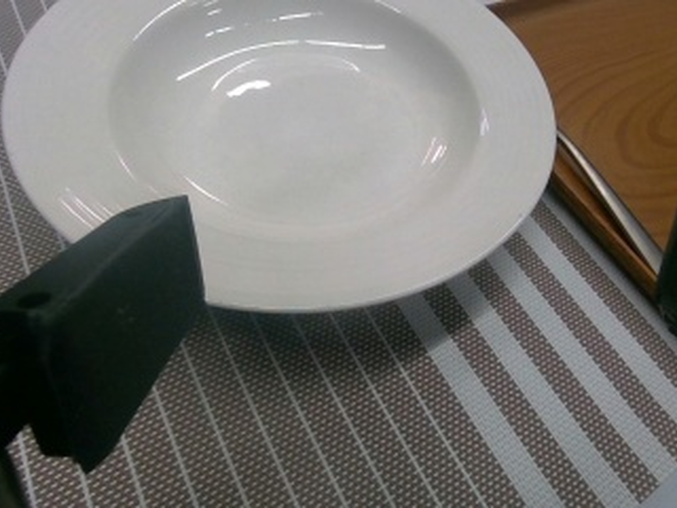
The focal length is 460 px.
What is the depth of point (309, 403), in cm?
15.6
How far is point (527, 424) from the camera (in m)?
0.16
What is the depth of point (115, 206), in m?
0.15
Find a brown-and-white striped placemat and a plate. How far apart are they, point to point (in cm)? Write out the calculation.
Brown-and-white striped placemat: at (506, 390), depth ≈ 16.8 cm
Plate: at (341, 121), depth ≈ 21.6 cm
Difference across the image ≈ 13.0 cm
Depth difference = 21.6 - 16.8 = 4.8 cm
Distance = √(difference across the image² + depth difference²) = √(13.0² + 4.8²) = 13.9 cm
